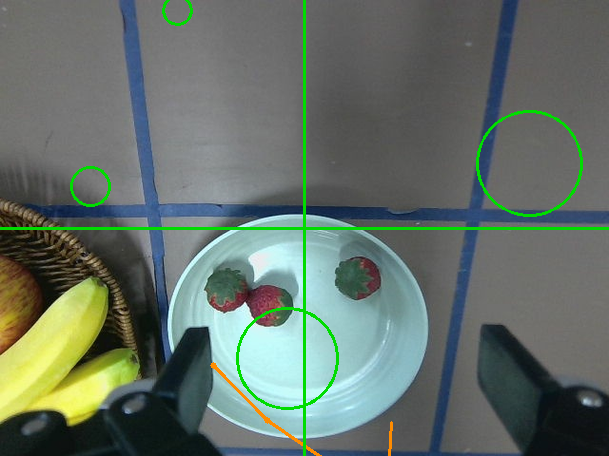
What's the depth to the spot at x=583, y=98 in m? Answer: 0.29 meters.
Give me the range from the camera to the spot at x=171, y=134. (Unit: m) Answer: 0.31 meters.
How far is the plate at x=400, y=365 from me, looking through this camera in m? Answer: 0.36 meters.
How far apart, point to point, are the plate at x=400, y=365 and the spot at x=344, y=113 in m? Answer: 0.20 meters.
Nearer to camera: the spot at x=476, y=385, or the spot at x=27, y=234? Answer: The spot at x=27, y=234.
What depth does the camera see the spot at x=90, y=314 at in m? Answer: 0.29 meters.
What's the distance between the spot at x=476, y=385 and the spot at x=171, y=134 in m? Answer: 0.32 meters.
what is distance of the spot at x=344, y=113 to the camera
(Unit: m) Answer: 0.30 meters.
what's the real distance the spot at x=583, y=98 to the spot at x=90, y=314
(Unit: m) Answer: 0.36 meters.
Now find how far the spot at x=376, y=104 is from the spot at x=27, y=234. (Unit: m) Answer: 0.27 meters.
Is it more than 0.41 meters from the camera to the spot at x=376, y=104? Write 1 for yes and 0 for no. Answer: 0
